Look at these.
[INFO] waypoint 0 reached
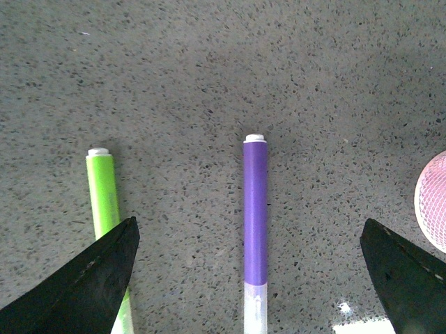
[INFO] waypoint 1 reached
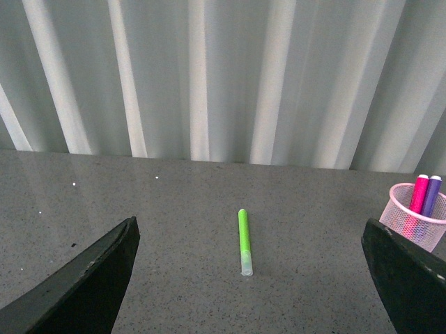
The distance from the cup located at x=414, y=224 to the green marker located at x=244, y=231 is 9.8 inches.
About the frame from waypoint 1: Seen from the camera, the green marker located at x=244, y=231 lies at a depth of 18.1 inches.
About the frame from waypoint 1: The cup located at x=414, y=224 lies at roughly 15.3 inches from the camera.
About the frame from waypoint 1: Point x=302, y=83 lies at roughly 23.5 inches from the camera.
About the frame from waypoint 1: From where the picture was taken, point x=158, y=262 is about 16.2 inches away.
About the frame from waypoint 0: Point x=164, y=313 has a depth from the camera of 7.2 inches.
